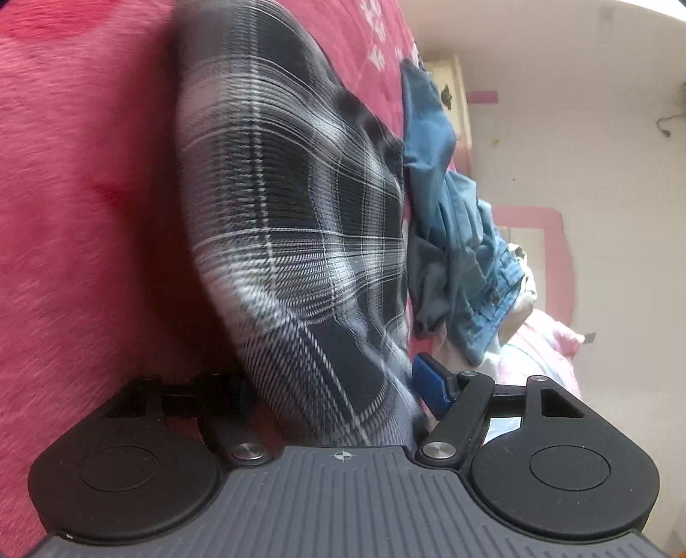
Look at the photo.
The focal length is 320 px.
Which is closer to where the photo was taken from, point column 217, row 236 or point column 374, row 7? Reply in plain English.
Point column 217, row 236 is closest.

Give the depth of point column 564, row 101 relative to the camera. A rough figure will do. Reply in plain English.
Its depth is about 1250 mm.

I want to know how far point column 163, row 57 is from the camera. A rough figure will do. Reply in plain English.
It's about 81 mm away.

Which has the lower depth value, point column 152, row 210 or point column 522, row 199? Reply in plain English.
Point column 152, row 210 is nearer the lens.

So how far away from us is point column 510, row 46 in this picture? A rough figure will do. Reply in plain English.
1174 mm from the camera.

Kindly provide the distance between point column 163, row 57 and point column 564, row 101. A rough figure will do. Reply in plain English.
Approximately 1966 mm.

